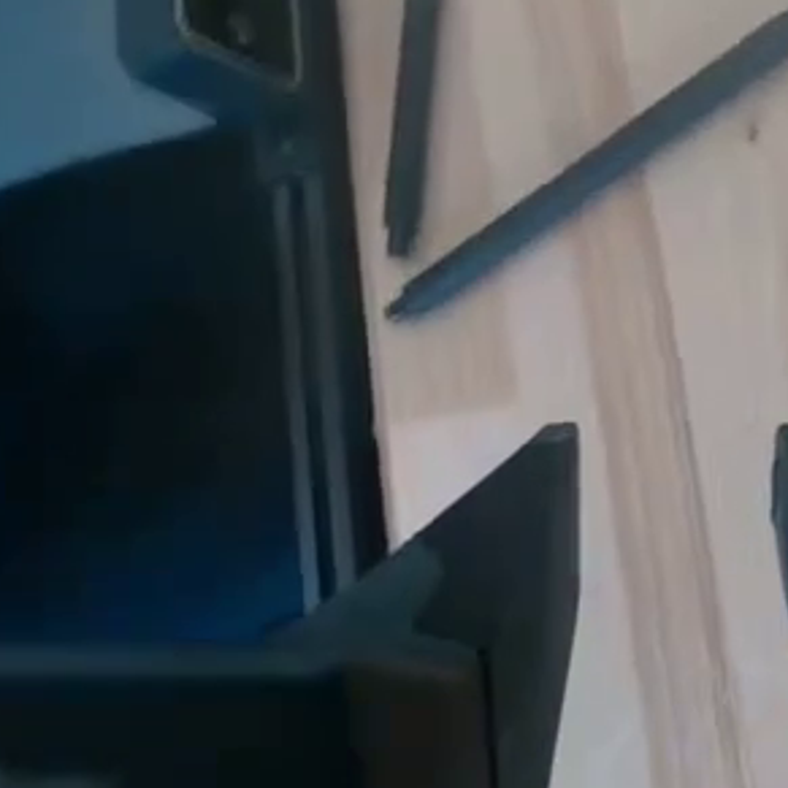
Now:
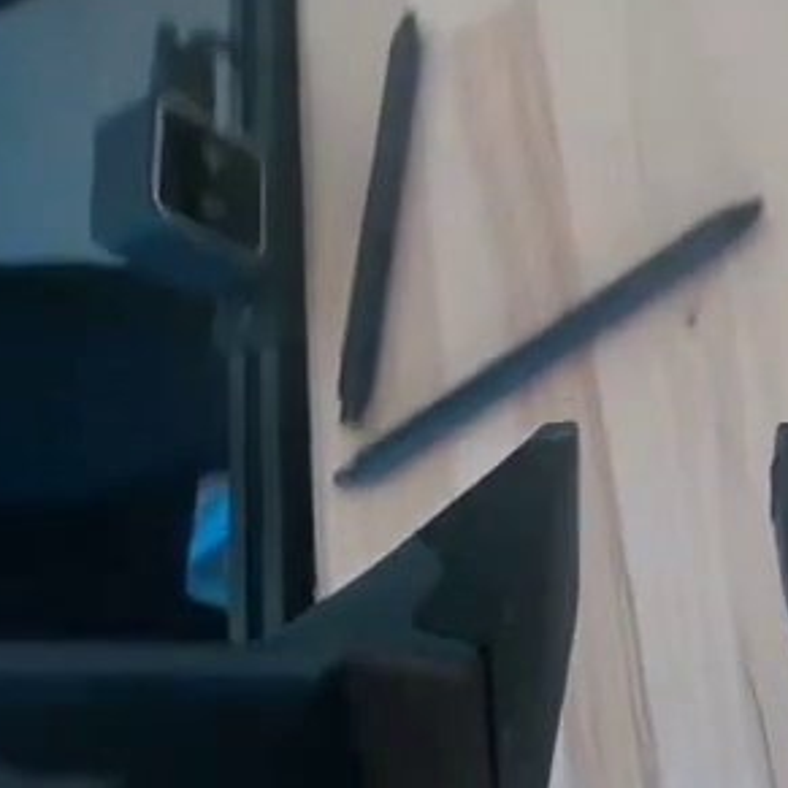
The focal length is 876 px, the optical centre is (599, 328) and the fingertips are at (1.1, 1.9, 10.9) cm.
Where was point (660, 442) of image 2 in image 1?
[720, 267]
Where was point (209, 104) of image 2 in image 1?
out of view
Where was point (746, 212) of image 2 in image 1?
out of view
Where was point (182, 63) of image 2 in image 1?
out of view
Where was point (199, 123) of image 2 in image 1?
out of view
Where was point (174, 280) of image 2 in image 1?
[208, 109]
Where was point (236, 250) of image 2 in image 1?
[270, 77]
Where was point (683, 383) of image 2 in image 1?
[745, 204]
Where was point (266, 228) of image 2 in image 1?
[300, 52]
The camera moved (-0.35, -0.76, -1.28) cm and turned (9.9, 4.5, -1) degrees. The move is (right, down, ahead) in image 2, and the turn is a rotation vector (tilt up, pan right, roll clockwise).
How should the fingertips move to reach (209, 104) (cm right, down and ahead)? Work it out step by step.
Match in image 1: out of view, so can't triangulate
Estimated depth ~ 29.2 cm
Right of the camera = (x - centre x) * depth / focal length = (209 - 599) * 29.2 / 876 = -13.0 cm
Down from the camera = (y - centre y) * depth / focal length = (104 - 328) * 29.2 / 876 = -7.5 cm
From the fingertips = (right, down, depth) - fingertips = (-13.0, -7.5, 29.2) - (1.1, 1.9, 10.9) = (-14.1, -9.4, 18.3) cm
Would closing now pinch that exact spot? no
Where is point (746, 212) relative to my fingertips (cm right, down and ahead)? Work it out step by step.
Match in image 1: out of view, so can't triangulate
Estimated depth ~ 24.7 cm
Right of the camera = (x - centre x) * depth / focal length = (746 - 599) * 24.7 / 876 = 4.1 cm
Down from the camera = (y - centre y) * depth / focal length = (212 - 328) * 24.7 / 876 = -3.3 cm
From the fingertips = (right, down, depth) - fingertips = (4.1, -3.3, 24.7) - (1.1, 1.9, 10.9) = (3.0, -5.2, 13.8) cm
Would closing now pinch that exact spot? no
